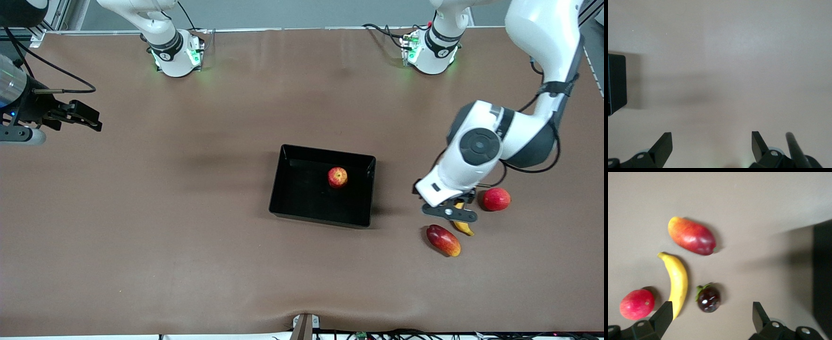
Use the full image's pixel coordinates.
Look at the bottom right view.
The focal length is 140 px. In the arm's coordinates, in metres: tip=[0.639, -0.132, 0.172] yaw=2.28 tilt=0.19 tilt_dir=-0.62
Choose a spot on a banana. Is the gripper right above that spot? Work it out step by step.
Banana: pixel (676, 284)
Where the gripper would land: (729, 273)
Error right in the image ≈ -0.126 m
Error up in the image ≈ -0.022 m
Image right, in the arm's axes = (cos(yaw), sin(yaw)) = (cos(2.28), sin(2.28)) = (-0.651, 0.759)
Image up, in the arm's axes = (-sin(yaw), cos(yaw)) = (-0.759, -0.651)
Move = error right × image right + error up × image up = -0.126 × (-0.651, 0.759) + (-0.022) × (-0.759, -0.651) = (0.099, -0.081) m
Target = tip + move = (0.639, -0.132) + (0.099, -0.081) = (0.738, -0.213) m
Length of the move = √(0.099² + (-0.081)²) = 0.128 m
Lined up (within 0.02 m)? 0.128 ≥ 0.02, so no
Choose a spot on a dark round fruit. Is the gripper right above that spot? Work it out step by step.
Dark round fruit: pixel (708, 299)
Where the gripper would land: (729, 273)
Error right in the image ≈ -0.044 m
Error up in the image ≈ -0.049 m
Image right, in the arm's axes = (cos(yaw), sin(yaw)) = (cos(2.28), sin(2.28)) = (-0.651, 0.759)
Image up, in the arm's axes = (-sin(yaw), cos(yaw)) = (-0.759, -0.651)
Move = error right × image right + error up × image up = -0.044 × (-0.651, 0.759) + (-0.049) × (-0.759, -0.651) = (0.066, -0.001) m
Target = tip + move = (0.639, -0.132) + (0.066, -0.001) = (0.705, -0.133) m
Length of the move = √(0.066² + (-0.001)²) = 0.066 m
Lined up (within 0.02 m)? 0.066 ≥ 0.02, so no
